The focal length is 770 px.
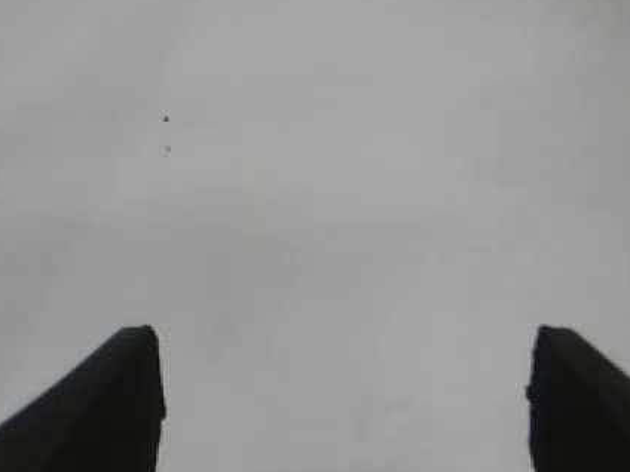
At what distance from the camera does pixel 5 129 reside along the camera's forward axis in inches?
17.67

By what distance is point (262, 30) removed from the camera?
460 millimetres

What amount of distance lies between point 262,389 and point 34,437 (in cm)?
30.0

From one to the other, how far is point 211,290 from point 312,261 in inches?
2.15

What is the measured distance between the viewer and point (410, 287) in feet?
1.299

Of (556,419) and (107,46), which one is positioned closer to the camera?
(556,419)

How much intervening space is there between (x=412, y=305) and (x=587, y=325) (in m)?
0.088

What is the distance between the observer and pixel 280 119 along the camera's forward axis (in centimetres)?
43.8

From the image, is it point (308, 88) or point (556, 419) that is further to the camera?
point (308, 88)

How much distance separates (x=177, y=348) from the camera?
395 millimetres

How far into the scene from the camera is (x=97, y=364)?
106mm

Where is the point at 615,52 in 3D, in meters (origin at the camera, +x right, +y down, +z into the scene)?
(0.174, -0.106, 0.435)

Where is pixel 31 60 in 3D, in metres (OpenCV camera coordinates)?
(-0.169, -0.105, 0.465)

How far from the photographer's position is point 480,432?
14.46 inches

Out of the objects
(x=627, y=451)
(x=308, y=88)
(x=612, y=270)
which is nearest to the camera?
(x=627, y=451)

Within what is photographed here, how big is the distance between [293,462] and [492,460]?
0.308 feet

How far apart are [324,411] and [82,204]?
0.175 m

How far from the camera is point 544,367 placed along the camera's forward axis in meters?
0.104

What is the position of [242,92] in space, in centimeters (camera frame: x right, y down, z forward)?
(-4.2, -8.3, 44.6)

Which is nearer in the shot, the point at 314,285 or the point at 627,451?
the point at 627,451

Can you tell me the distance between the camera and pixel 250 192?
1.387 ft

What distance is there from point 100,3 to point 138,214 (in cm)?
14.6

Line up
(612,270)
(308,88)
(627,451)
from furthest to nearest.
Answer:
1. (308,88)
2. (612,270)
3. (627,451)
